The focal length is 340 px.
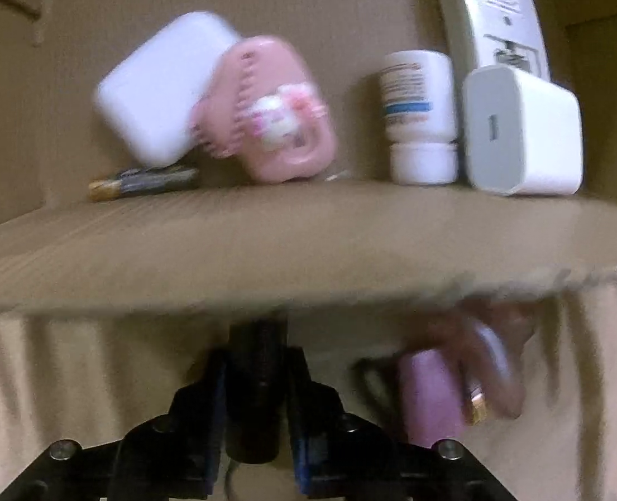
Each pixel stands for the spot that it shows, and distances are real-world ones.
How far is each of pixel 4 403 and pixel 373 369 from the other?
153 millimetres

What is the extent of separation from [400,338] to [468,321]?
0.028 m

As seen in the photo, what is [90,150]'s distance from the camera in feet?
0.355

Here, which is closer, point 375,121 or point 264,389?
point 264,389

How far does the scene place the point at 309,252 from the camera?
51mm

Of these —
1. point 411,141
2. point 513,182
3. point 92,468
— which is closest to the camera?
point 92,468

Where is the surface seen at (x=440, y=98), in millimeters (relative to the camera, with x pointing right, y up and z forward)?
(44, 48, 97)

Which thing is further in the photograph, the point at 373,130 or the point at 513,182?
the point at 373,130

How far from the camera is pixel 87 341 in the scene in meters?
0.102

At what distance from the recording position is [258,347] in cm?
10.0

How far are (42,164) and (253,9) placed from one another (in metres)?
0.104

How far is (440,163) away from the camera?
104 mm

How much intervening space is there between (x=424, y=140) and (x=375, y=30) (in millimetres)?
51

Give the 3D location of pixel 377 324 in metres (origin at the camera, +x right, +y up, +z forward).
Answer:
(0.024, -0.025, 0.114)

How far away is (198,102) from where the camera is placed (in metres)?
0.096

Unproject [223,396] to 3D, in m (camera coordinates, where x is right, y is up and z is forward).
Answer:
(-0.023, -0.041, 0.088)

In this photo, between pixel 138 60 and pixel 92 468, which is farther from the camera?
pixel 138 60

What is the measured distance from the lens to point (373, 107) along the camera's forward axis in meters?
0.118

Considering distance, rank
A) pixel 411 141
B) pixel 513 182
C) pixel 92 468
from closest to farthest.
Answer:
pixel 92 468 → pixel 513 182 → pixel 411 141

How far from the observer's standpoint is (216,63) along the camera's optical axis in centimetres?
9.4

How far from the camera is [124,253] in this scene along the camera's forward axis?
52mm

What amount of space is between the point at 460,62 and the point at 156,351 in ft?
0.497

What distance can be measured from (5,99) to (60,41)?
33 millimetres
